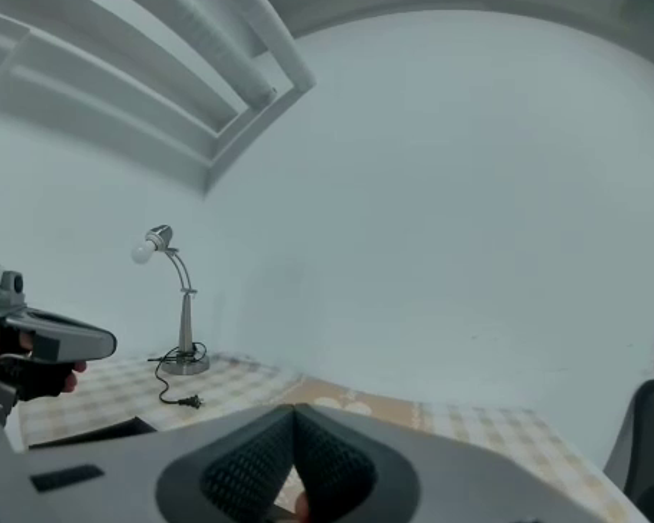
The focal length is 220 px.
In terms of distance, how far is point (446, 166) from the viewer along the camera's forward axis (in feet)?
1.91

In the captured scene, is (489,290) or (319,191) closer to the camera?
(489,290)

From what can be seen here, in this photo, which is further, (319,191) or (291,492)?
(319,191)

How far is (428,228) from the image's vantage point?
0.57 m

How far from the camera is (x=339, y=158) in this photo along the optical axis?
27.67 inches

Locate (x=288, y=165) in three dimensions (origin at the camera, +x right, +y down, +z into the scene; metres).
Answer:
(-0.131, -0.356, 0.769)

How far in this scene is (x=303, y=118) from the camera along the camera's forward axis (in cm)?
79.7

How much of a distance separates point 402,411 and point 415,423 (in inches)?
2.05

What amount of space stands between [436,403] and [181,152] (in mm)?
1307

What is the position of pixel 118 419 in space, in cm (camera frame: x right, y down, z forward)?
(-36.6, 27.0, 20.7)

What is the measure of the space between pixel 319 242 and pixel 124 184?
0.74 meters

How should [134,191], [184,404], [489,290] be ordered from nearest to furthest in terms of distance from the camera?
1. [184,404]
2. [489,290]
3. [134,191]

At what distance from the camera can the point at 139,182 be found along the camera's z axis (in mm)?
627

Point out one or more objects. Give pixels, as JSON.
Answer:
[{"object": "box", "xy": [96, 432]}]

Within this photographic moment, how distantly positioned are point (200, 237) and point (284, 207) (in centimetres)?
44.6

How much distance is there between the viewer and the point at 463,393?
44.8cm

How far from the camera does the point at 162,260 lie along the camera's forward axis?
0.70m

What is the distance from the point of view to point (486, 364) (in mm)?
448
